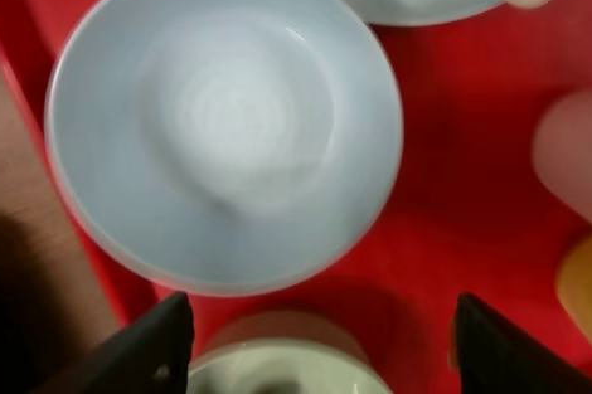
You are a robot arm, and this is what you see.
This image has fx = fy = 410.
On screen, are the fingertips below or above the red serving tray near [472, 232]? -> Below
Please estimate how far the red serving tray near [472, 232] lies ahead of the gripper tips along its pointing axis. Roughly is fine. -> 4 inches
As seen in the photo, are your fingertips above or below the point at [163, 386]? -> Above
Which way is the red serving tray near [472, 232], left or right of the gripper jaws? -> Right
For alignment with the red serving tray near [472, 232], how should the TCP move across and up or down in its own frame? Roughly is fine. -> Right by 3 inches, down by 2 inches
